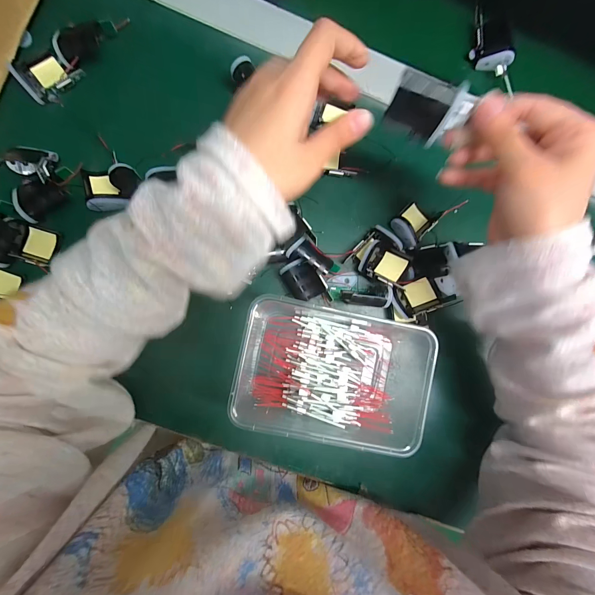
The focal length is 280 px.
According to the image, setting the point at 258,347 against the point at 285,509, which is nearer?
the point at 285,509

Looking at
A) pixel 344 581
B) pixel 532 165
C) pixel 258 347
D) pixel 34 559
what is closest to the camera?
pixel 34 559

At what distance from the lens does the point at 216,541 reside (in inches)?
7.11

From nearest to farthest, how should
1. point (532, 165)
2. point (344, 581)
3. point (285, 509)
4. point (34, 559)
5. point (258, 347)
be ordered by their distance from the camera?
point (34, 559), point (532, 165), point (344, 581), point (285, 509), point (258, 347)

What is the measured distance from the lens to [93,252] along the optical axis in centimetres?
16.1

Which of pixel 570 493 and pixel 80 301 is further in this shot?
pixel 570 493

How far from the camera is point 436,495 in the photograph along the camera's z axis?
304 millimetres

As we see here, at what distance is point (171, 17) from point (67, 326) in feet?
1.073

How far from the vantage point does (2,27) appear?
26.5cm

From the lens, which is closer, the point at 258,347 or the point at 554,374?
the point at 554,374

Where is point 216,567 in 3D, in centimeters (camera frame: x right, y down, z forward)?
(-4.8, 16.1, 16.9)

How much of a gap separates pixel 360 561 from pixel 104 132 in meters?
0.426

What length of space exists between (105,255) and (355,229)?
0.228 meters

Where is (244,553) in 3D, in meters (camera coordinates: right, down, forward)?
(-0.035, 0.166, 0.184)

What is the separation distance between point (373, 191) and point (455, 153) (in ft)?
0.359

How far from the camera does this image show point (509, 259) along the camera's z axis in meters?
0.187

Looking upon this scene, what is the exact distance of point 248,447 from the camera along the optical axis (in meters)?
0.282

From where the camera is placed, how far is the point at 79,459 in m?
0.184

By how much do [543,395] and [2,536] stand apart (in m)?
0.333

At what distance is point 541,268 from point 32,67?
1.526 ft

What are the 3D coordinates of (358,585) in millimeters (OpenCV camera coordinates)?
(40, 189, 186)

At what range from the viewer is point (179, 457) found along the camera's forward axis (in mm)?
262

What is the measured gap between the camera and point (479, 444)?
0.293 m
